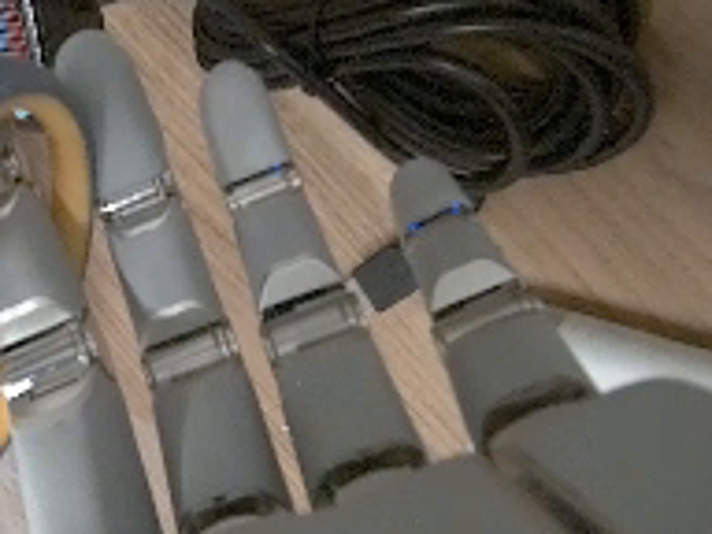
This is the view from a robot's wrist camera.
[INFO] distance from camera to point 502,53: 22.5 cm
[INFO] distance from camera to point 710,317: 22.3 cm
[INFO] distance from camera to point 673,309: 22.8 cm
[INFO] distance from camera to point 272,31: 21.2 cm
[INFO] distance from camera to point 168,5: 29.3 cm
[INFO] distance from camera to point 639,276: 23.0 cm
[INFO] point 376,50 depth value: 20.3 cm
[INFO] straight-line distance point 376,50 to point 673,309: 9.1 cm
